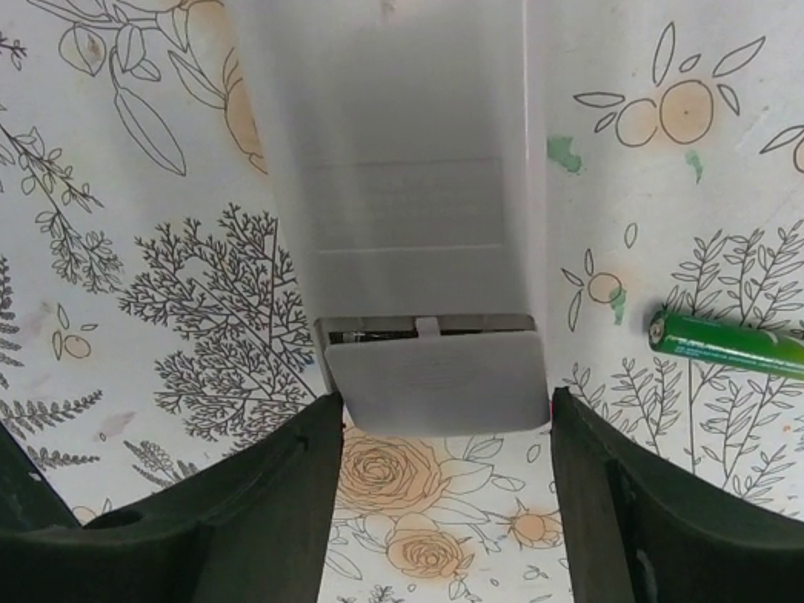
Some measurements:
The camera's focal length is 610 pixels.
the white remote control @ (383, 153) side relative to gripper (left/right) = left
